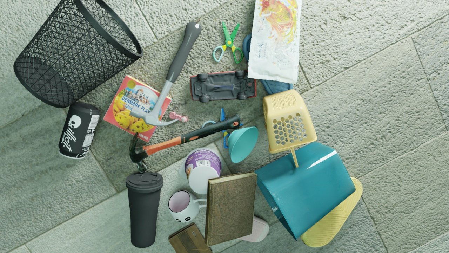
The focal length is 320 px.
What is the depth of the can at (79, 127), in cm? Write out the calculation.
Edges: (87, 103), (70, 158)
Actual size across the line of sight ≈ 15.9 cm
Size in pixels = √((87 - 70)² + (158 - 103)²) = 58 px
Depth = focal length · actual size / size in pixels = 320 · 15.9 / 58 = 87.7 cm
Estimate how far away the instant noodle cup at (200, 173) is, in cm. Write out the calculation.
Edges: (217, 153), (191, 188)
Actual size across the line of sight ≈ 12.6 cm
Size in pixels = √((217 - 191)² + (188 - 153)²) = 44 px
Depth = focal length · actual size / size in pixels = 320 · 12.6 / 44 = 91.6 cm
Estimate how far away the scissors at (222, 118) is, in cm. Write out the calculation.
Edges: (201, 126), (228, 147)
Actual size across the line of sight ≈ 10.3 cm
Size in pixels = √((228 - 201)² + (147 - 126)²) = 34 px
Depth = focal length · actual size / size in pixels = 320 · 10.3 / 34 = 96.9 cm
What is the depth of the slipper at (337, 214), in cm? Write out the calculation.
Edges: (362, 184), (309, 246)
Actual size across the line of sight ≈ 25.7 cm
Size in pixels = √((362 - 309)² + (246 - 184)²) = 82 px
Depth = focal length · actual size / size in pixels = 320 · 25.7 / 82 = 100.3 cm
